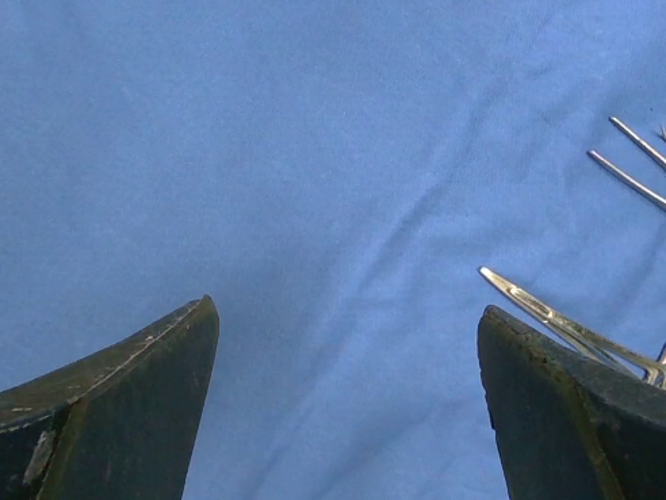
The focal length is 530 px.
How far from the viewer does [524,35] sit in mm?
241

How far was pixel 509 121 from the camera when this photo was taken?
24.5 centimetres

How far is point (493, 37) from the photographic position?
0.240 meters

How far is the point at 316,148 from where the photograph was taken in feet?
0.781

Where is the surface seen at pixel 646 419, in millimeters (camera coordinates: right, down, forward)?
(42, 23, 69)

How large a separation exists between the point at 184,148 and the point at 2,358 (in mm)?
120

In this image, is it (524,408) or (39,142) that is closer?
(524,408)

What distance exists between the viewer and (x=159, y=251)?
0.235 m

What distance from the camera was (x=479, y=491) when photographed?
0.866ft

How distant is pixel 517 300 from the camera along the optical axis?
25.6cm

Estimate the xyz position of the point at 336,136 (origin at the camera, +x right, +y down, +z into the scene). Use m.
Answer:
(0.002, -0.051, 0.238)

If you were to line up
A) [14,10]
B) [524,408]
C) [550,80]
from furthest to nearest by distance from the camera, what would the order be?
[550,80]
[14,10]
[524,408]

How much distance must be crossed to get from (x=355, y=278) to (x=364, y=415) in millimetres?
66

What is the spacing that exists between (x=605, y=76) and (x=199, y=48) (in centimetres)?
18.8

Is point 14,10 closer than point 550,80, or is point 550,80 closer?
point 14,10

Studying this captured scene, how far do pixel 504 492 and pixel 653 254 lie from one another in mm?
143

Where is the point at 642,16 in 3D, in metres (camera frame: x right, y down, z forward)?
(0.148, -0.111, 0.246)

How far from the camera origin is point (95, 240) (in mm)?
231

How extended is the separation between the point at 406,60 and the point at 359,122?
35 millimetres

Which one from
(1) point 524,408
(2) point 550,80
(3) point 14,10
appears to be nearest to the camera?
(1) point 524,408

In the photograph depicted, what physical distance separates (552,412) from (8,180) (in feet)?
0.745

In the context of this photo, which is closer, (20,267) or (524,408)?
(524,408)

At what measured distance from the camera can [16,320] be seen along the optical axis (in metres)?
0.231
